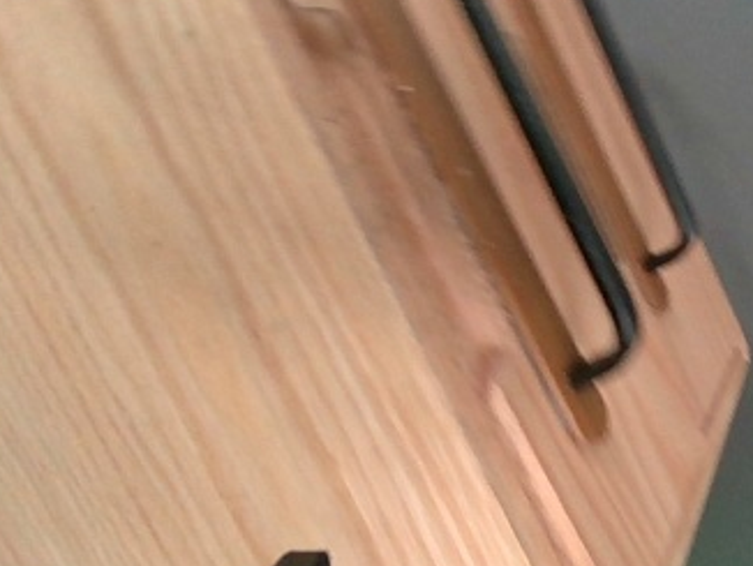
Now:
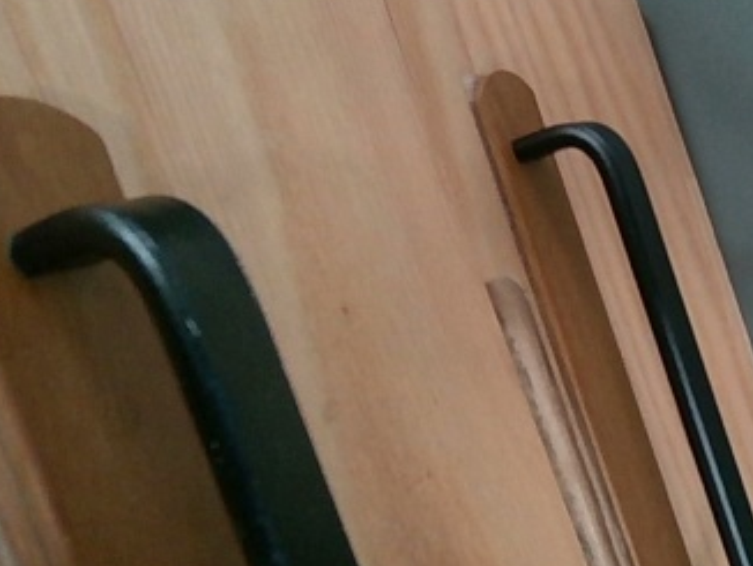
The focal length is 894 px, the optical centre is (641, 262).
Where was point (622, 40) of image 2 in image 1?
out of view
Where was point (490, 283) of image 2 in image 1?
[504, 30]
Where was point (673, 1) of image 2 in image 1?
out of view
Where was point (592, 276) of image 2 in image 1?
[552, 46]
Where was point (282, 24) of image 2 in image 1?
out of view
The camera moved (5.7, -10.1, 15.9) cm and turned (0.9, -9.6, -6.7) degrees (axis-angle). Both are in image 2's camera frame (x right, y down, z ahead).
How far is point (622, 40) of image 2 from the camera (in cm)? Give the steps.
Same point in image 1: out of view, so can't triangulate
Estimated depth ≈ 34.4 cm
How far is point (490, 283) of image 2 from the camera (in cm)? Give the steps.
Same point in image 1: (504, 30)
Lens distortion: small
Corrected for the turn = (504, 30) rotated by (-0.9, 9.6, 6.7) degrees = (681, 41)
Parallax in y = 41 − 283 = -242 px
Pixels from centre = 41 − 262 = -221 px
Depth = (focal length × move down − pixels from centre × move ahead) ÷ parallax = (894 × (-10.1) − (-221) × 15.9) ÷ (-242) = (-9029.4 − (-3513.9)) ÷ (-242) = -5515.5 ÷ (-242) = 22.8 cm
